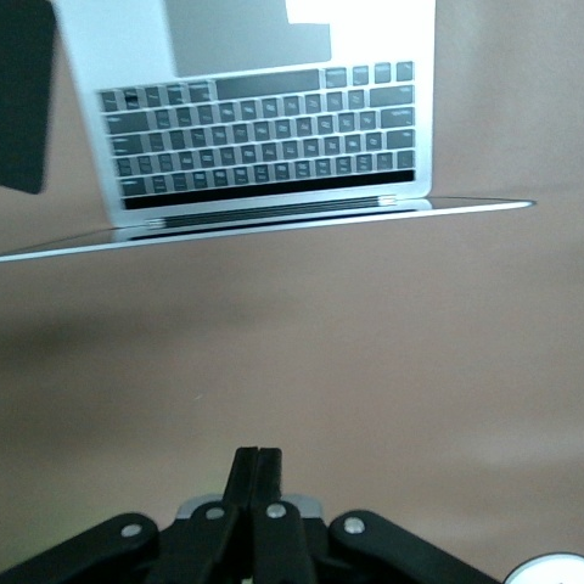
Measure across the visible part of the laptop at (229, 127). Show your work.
Physical span ≈ 30.5 cm
Opposite edges: (86, 127), (431, 127)
Apparent span = 431 - 86 = 345 px
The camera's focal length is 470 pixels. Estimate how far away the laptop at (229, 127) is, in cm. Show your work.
Depth = focal length × physical span / apparent span = 470 × 30.5 / 345 = 41.6 cm
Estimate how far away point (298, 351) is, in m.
0.509
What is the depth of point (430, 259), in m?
0.474
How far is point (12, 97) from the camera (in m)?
0.405
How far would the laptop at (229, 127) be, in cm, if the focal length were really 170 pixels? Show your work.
Depth = focal length × physical span / apparent span = 170 × 30.5 / 345 = 15.0 cm
